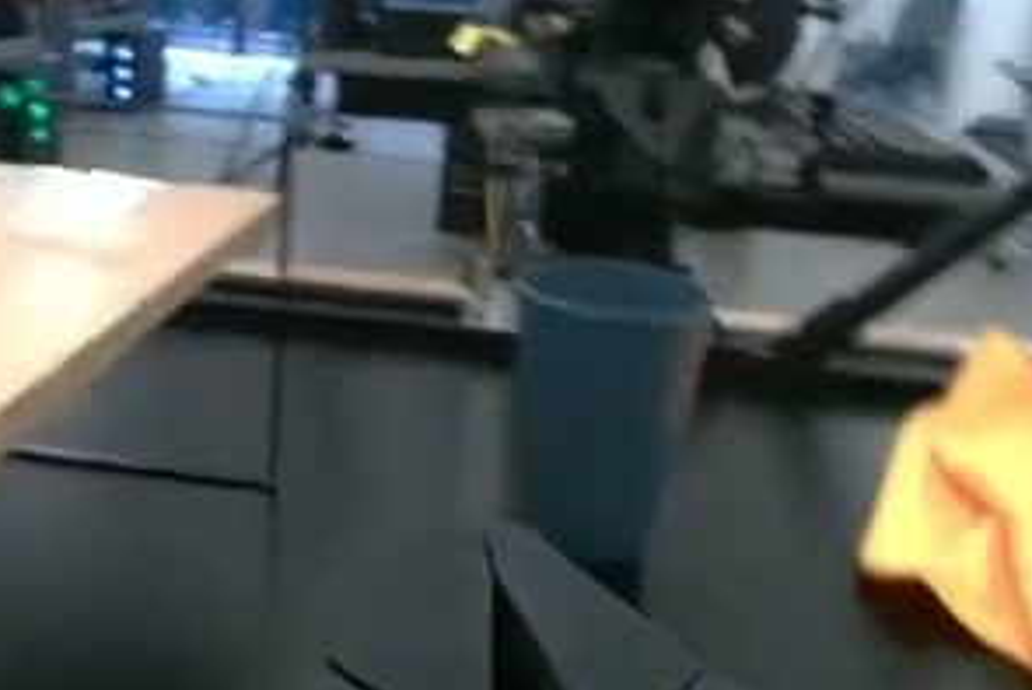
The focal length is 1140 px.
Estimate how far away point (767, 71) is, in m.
0.567
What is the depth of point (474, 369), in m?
0.743
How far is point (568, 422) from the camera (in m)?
0.485
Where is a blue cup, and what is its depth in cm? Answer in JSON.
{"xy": [631, 376], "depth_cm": 46.9}
